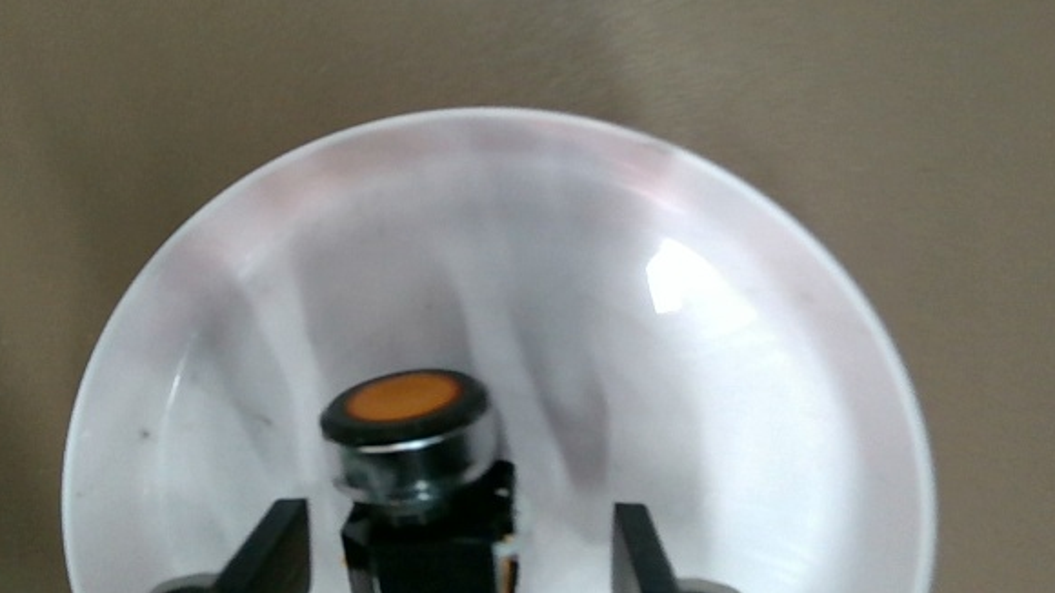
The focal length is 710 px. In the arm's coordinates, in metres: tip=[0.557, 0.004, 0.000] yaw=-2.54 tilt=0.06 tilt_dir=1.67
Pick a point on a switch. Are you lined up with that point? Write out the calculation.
Switch: pixel (415, 442)
Spot straight below the gripper: (465, 535)
Offset right in the image ≈ -0.007 m
Offset up in the image ≈ 0.034 m
Image right, in the arm's axes = (cos(yaw), sin(yaw)) = (cos(-2.54), sin(-2.54)) = (-0.824, -0.566)
Image up, in the arm's axes = (-sin(yaw), cos(yaw)) = (0.566, -0.824)
Move = offset right × image right + offset up × image up = -0.007 × (-0.824, -0.566) + 0.034 × (0.566, -0.824) = (0.025, -0.024) m
Target = tip + move = (0.557, 0.004) + (0.025, -0.024) = (0.582, -0.020) m
Length of the move = √(0.025² + (-0.024)²) = 0.035 m
Lined up (within 0.02 m)? 0.035 ≥ 0.02, so no
